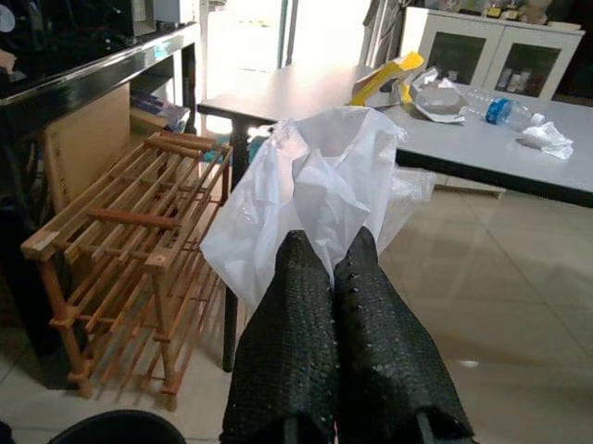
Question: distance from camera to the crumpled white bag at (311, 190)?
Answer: 3.6 in

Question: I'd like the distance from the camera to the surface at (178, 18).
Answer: 49.6 in

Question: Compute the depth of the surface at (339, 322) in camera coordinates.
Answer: 2.5 in

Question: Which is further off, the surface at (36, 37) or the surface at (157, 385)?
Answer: the surface at (157, 385)

